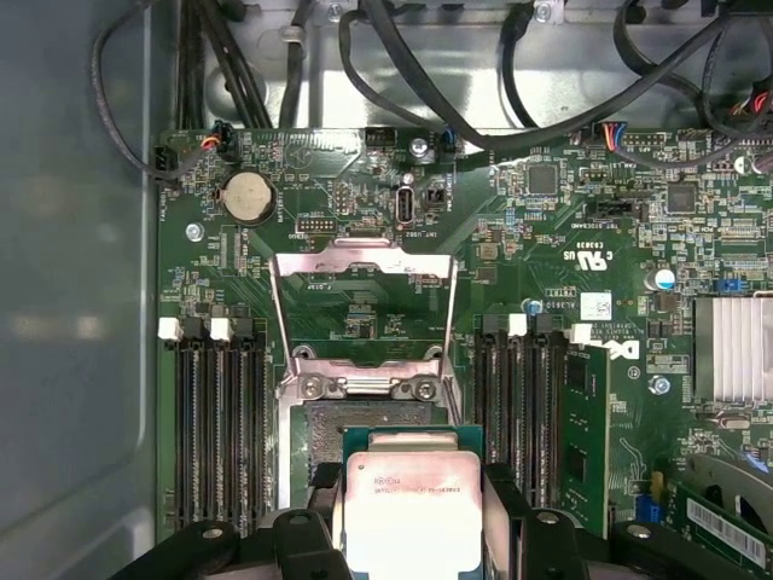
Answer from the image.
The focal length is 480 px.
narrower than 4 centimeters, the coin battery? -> yes
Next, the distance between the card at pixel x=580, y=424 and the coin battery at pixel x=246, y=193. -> 15.9 centimeters
